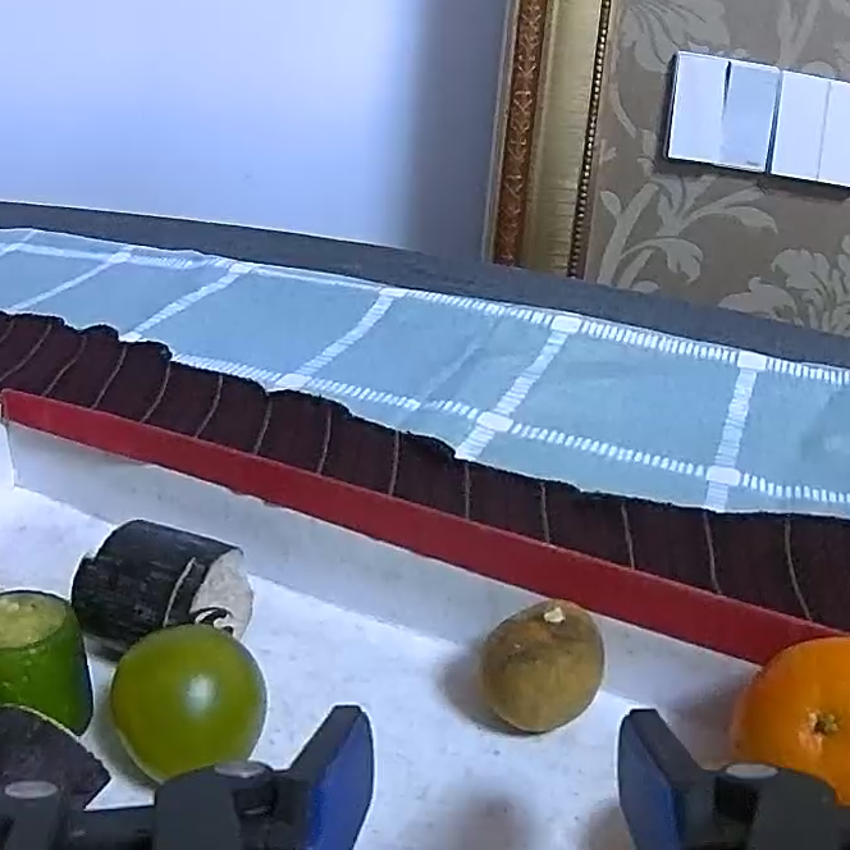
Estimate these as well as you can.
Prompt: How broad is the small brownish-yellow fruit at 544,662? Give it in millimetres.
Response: Best guess: 30 mm.

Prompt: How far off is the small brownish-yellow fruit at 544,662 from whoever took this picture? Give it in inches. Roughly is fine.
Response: It's roughly 8 in from the lens.

